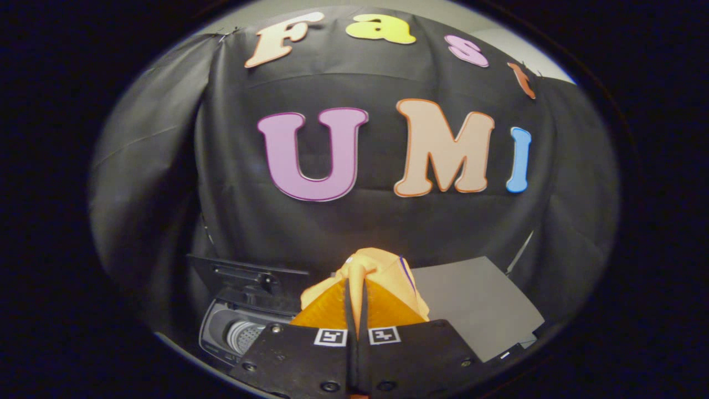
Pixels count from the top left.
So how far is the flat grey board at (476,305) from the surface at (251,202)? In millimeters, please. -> 748 mm
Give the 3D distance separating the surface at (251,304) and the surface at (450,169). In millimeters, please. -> 717 mm
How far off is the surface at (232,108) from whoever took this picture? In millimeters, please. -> 364 mm
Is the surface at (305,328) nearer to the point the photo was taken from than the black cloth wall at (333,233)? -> yes
